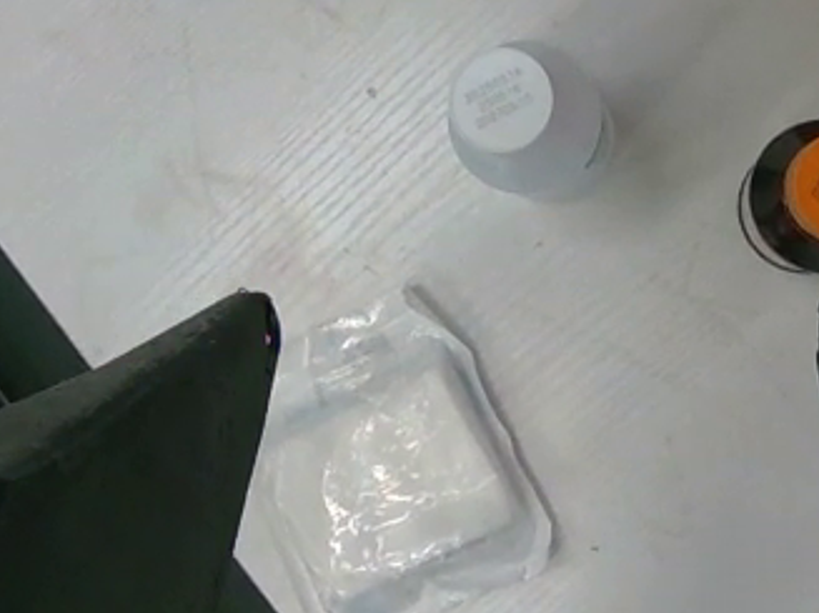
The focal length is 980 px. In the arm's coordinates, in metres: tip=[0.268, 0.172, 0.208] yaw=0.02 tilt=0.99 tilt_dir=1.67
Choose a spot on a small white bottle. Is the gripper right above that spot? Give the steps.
Small white bottle: pixel (532, 123)
Going straight down, the gripper lands at: (618, 301)
Error right in the image ~ -0.016 m
Error up in the image ~ 0.046 m
Image right, in the arm's axes = (cos(yaw), sin(yaw)) = (cos(0.02), sin(0.02)) = (1.000, 0.020)
Image up, in the arm's axes = (-sin(yaw), cos(yaw)) = (-0.020, 1.000)
Move = error right * image right + error up * image up = -0.016 * (1.000, 0.020) + 0.046 * (-0.020, 1.000) = (-0.017, 0.046) m
Goal = tip + move = (0.268, 0.172) + (-0.017, 0.046) = (0.251, 0.218) m
Distance to move = sqrt((-0.017)**2 + 0.046**2) = 0.049 m
Lined up (within 0.02 m)? 0.049 >= 0.02, so no
